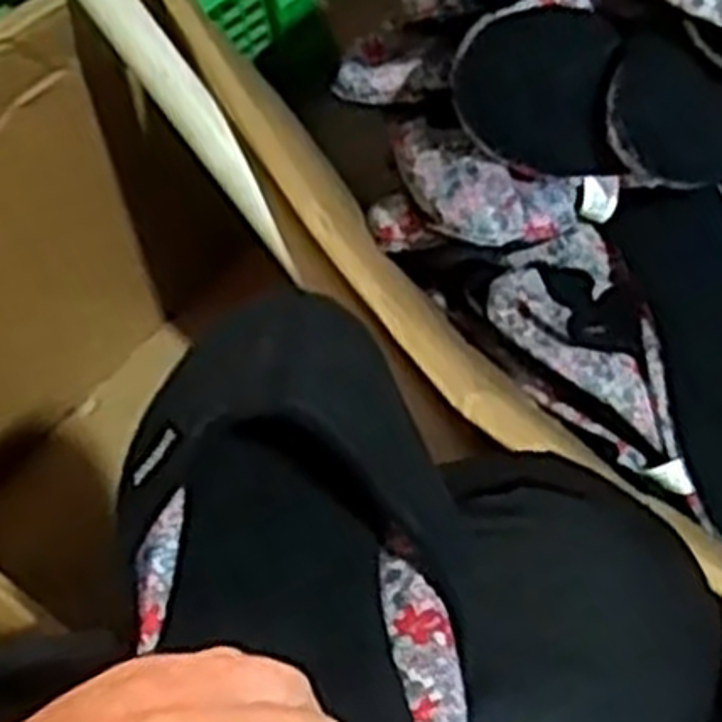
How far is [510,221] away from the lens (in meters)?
0.68

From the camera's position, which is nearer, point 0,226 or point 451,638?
point 451,638

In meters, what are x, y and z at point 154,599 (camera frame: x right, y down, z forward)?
(-0.066, 0.078, 0.407)

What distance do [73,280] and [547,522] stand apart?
18.02 inches

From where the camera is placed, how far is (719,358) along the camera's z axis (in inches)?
27.30

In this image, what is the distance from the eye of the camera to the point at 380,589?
404 millimetres

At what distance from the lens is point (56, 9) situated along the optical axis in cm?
66.5

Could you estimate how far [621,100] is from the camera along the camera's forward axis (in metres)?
0.68

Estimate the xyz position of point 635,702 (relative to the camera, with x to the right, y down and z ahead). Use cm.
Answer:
(10.1, 12.7, 44.6)

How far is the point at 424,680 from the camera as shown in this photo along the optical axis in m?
0.38

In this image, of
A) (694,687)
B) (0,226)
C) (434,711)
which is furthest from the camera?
(0,226)

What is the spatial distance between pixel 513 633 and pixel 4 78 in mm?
423

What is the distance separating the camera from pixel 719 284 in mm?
701

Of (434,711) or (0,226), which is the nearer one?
(434,711)

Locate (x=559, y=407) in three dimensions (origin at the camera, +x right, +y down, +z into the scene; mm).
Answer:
(121, 29, 753)

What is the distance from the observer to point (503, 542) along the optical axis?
17.21 inches

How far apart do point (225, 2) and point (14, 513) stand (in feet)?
1.24

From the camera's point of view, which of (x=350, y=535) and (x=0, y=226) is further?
(x=0, y=226)

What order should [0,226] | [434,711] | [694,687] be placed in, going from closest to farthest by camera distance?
[434,711]
[694,687]
[0,226]

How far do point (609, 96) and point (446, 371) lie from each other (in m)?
0.19

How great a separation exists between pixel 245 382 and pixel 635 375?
1.246ft

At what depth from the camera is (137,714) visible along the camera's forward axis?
312 mm

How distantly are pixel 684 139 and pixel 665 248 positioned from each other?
6.5 centimetres
